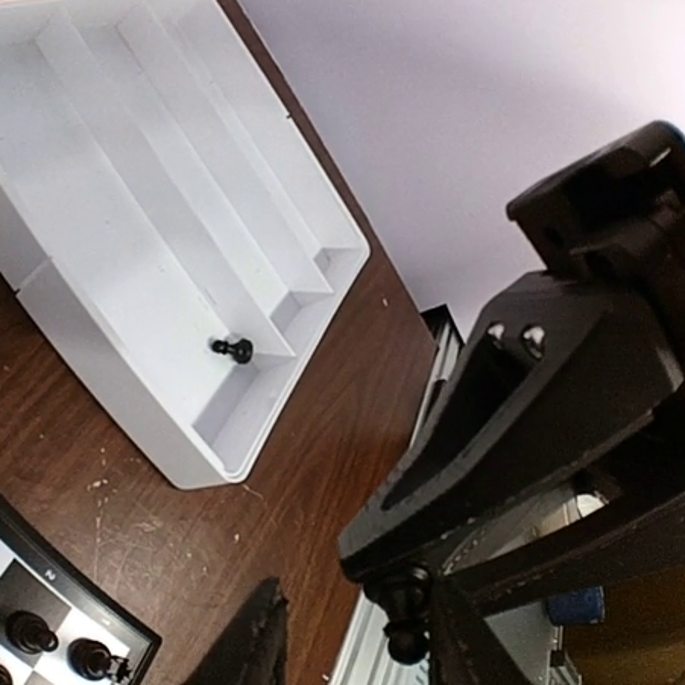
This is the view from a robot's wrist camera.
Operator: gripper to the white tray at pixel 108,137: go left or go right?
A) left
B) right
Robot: A
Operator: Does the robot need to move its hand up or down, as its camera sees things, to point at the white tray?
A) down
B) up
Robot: B
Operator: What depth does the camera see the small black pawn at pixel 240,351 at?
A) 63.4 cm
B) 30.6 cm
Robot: B
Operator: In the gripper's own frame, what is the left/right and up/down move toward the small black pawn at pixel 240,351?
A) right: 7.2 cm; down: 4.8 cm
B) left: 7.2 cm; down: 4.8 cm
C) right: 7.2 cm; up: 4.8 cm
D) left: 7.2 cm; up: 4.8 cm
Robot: B
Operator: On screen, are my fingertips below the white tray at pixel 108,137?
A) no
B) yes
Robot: B
